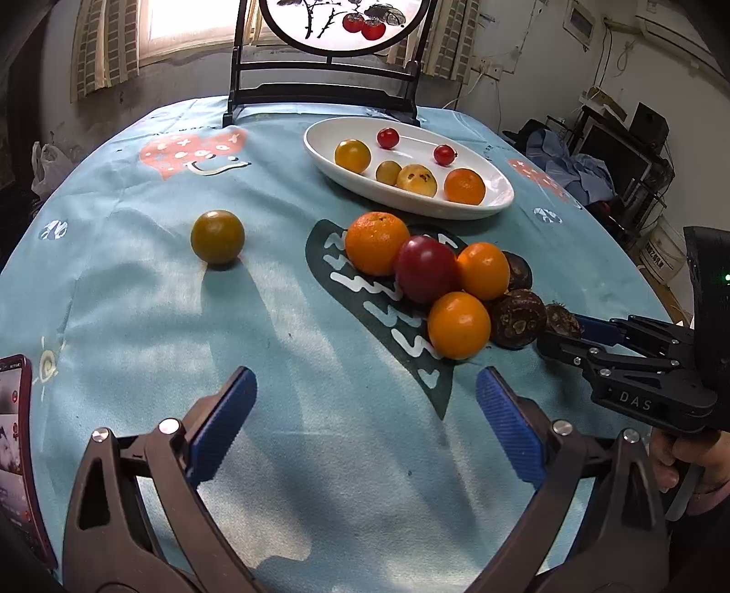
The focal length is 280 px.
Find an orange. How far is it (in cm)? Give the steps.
Location: (373, 239)
Edges: (361, 271), (387, 213)
Size in pixels = sqrt((387 - 361)^2 + (271 - 213)^2) = 64 px
Real size ≈ 4.4 cm
Distance = focal length * real size / size in pixels = 280 * 4.4 / 64 = 19.2 cm
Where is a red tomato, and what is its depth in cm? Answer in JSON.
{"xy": [388, 137], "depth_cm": 34.0}
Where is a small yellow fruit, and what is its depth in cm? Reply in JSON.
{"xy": [414, 178], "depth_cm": 23.6}
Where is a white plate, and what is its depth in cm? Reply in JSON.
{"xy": [416, 145], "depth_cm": 37.8}
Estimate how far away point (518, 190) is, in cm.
34.6
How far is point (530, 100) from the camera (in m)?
1.03
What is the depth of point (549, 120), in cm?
107.0
